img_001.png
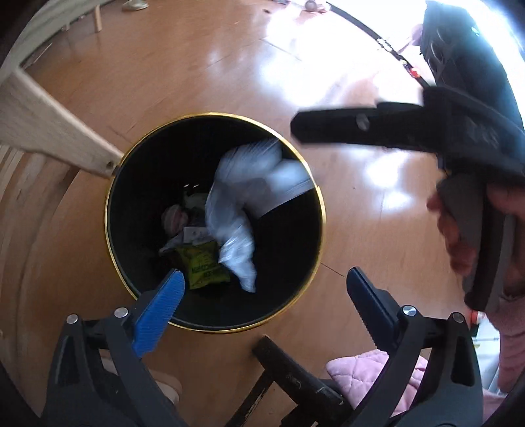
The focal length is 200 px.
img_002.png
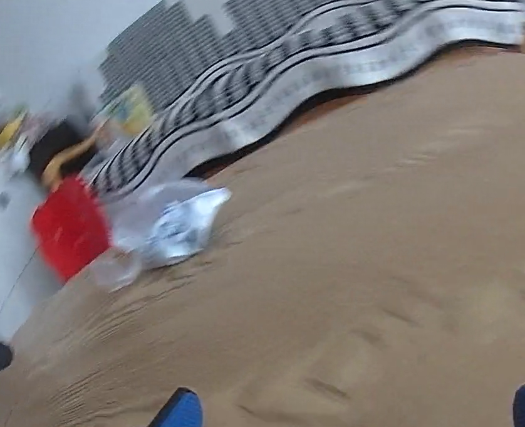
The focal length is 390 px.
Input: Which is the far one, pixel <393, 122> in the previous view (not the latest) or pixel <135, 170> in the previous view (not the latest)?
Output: pixel <135, 170> in the previous view (not the latest)
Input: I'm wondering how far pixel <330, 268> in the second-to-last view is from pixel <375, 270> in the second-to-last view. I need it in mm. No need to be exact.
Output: 195 millimeters
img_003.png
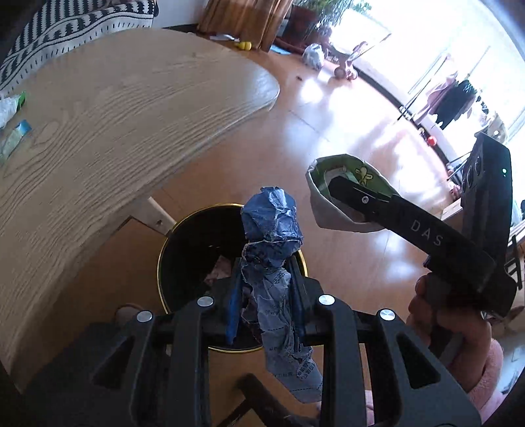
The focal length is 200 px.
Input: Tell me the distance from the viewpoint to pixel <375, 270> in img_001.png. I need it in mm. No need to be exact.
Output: 569 millimeters
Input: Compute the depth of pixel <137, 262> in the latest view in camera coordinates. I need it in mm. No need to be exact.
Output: 470 millimeters
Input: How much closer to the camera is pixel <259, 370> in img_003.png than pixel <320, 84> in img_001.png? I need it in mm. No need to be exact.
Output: 296 millimeters
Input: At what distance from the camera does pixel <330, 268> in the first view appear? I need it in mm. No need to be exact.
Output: 516 millimeters
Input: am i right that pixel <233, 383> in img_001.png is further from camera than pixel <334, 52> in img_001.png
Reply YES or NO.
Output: NO
